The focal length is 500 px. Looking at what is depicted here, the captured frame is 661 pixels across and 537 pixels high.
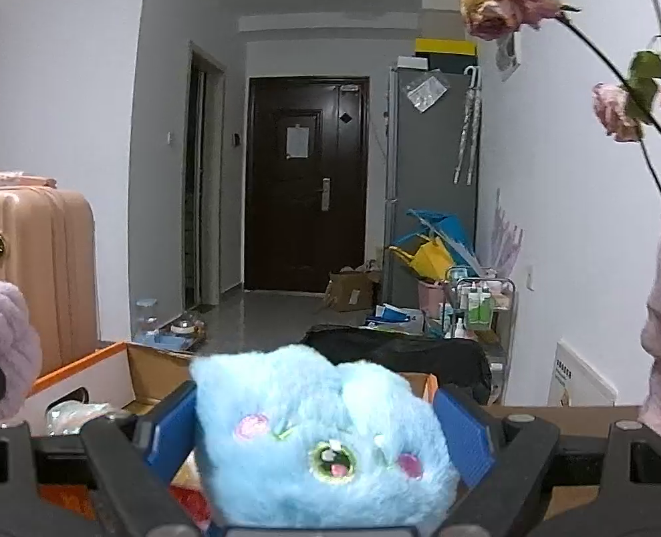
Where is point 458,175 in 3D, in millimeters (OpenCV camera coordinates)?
(777, -565, 2916)

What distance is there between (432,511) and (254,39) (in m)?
5.115

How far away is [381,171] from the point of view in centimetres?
472.6

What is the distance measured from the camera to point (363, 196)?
4770 mm

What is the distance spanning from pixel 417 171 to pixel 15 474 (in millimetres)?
2995

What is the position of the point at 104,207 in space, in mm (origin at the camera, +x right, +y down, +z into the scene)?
(-1319, -361, 2691)

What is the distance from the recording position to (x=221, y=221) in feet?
13.984

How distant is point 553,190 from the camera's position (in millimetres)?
1528

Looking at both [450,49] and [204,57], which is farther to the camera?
[204,57]

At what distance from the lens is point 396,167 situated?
2.942m

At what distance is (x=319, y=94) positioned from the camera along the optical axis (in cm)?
465.8

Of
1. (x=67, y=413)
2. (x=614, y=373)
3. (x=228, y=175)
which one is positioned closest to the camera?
(x=67, y=413)

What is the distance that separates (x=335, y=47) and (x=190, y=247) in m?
2.411

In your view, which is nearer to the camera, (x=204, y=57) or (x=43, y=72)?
(x=43, y=72)

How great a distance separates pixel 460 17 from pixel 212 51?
199.0cm

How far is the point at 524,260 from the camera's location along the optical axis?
184.7 centimetres

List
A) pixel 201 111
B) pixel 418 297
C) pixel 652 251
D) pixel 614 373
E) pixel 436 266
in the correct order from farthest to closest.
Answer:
pixel 201 111 → pixel 418 297 → pixel 436 266 → pixel 614 373 → pixel 652 251

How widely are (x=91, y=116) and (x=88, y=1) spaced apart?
0.780 m

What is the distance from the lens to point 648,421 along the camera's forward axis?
1.388 feet

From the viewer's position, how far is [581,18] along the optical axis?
116.4cm

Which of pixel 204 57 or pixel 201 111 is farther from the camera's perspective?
pixel 201 111

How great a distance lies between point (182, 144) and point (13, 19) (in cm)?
160.7

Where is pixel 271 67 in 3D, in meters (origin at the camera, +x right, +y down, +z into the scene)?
(-0.576, -1.999, 4.636)
